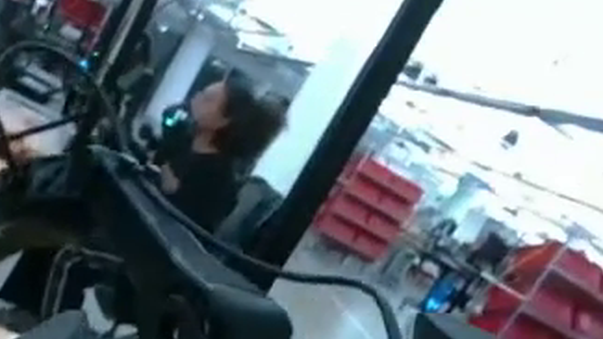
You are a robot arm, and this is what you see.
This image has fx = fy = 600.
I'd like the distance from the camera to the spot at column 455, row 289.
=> 526.9 centimeters
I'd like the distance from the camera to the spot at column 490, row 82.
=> 525.6 centimeters
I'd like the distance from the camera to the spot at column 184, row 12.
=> 506.2 centimeters
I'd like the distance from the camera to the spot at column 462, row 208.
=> 538.2 centimeters
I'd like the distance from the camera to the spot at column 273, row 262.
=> 75.4 centimeters
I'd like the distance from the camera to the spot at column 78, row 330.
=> 9.0 centimeters
